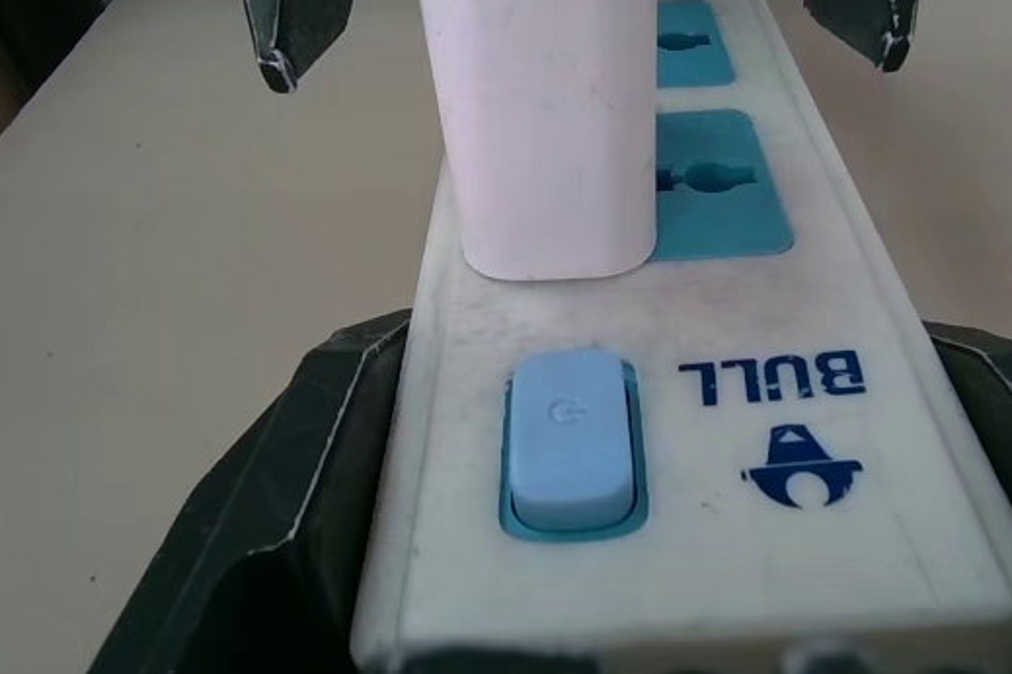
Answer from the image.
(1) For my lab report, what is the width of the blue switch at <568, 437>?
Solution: That'd be about 1.1 cm.
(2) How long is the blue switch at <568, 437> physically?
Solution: Best guess, 1.7 cm.
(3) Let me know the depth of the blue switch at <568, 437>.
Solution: Around 6.9 cm.
